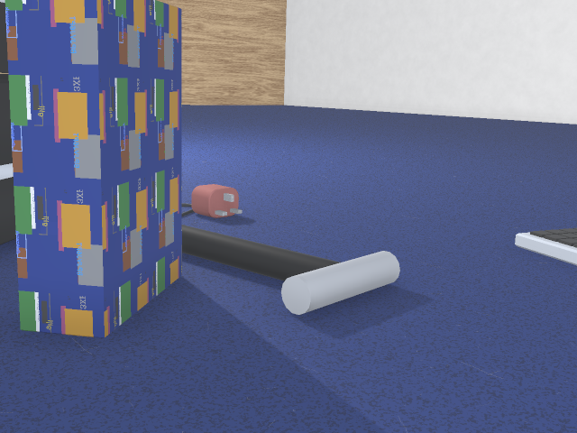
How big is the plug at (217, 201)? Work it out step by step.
True span ≈ 5.5 cm
Edge pixels: (191, 201), (238, 201)
Span in the image = 238 - 191 = 47 px
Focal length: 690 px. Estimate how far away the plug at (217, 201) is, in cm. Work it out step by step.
Depth = focal length · true span / span in the image = 690 · 5.5 / 47 = 80.7 cm
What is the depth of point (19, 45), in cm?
39.8
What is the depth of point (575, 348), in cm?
42.9
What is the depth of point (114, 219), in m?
0.426
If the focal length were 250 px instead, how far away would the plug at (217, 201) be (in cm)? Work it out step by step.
Depth = focal length · true span / span in the image = 250 · 5.5 / 47 = 29.3 cm
